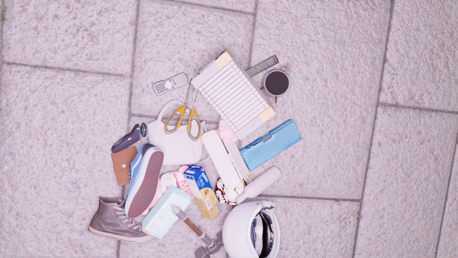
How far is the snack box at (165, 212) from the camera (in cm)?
107.8
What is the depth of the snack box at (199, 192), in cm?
113.0
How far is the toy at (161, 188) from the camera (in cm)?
112.7
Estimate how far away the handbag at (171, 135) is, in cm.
113.1
